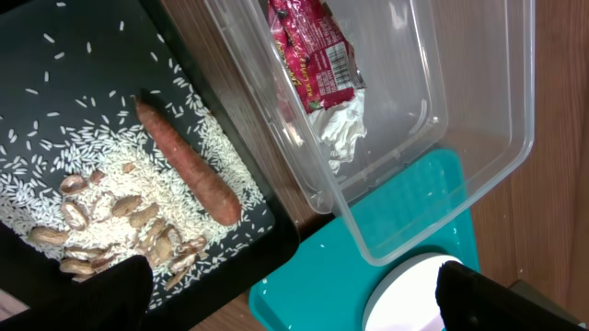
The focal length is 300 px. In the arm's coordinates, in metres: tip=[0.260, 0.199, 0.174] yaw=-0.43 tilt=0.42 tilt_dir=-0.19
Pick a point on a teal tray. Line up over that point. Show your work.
Teal tray: at (309, 298)
Where the gripper would land: (209, 136)
Gap right in the image ≈ 0.100 m
Gap up in the image ≈ -0.215 m
Image right, in the arm's axes = (cos(yaw), sin(yaw)) = (cos(-0.43), sin(-0.43)) = (0.909, -0.417)
Image up, in the arm's axes = (-sin(yaw), cos(yaw)) = (0.417, 0.909)
Move = gap right × image right + gap up × image up = 0.100 × (0.909, -0.417) + (-0.215) × (0.417, 0.909) = (0.001, -0.237) m
Target = tip + move = (0.260, 0.199) + (0.001, -0.237) = (0.261, -0.038) m
Length of the move = √(0.001² + (-0.237)²) = 0.237 m
Lined up to begin with (within 0.02 m)? 0.237 ≥ 0.02, so no
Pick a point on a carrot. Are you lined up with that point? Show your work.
Carrot: at (215, 196)
Where the gripper would land: (209, 136)
Gap right in the image ≈ -0.003 m
Gap up in the image ≈ -0.044 m
Image right, in the arm's axes = (cos(yaw), sin(yaw)) = (cos(-0.43), sin(-0.43)) = (0.909, -0.417)
Image up, in the arm's axes = (-sin(yaw), cos(yaw)) = (0.417, 0.909)
Move = gap right × image right + gap up × image up = -0.003 × (0.909, -0.417) + (-0.044) × (0.417, 0.909) = (-0.021, -0.039) m
Target = tip + move = (0.260, 0.199) + (-0.021, -0.039) = (0.239, 0.160) m
Length of the move = √((-0.021)² + (-0.039)²) = 0.044 m
Lined up (within 0.02 m)? 0.044 ≥ 0.02, so no
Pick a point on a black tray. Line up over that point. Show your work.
Black tray: at (33, 280)
Where the gripper would land: (209, 136)
Gap right in the image ≈ -0.142 m
Gap up in the image ≈ -0.098 m
Image right, in the arm's axes = (cos(yaw), sin(yaw)) = (cos(-0.43), sin(-0.43)) = (0.909, -0.417)
Image up, in the arm's axes = (-sin(yaw), cos(yaw)) = (0.417, 0.909)
Move = gap right × image right + gap up × image up = -0.142 × (0.909, -0.417) + (-0.098) × (0.417, 0.909) = (-0.170, -0.030) m
Target = tip + move = (0.260, 0.199) + (-0.170, -0.030) = (0.090, 0.169) m
Length of the move = √((-0.170)² + (-0.030)²) = 0.173 m
Lined up to begin with (within 0.02 m)? 0.173 ≥ 0.02, so no
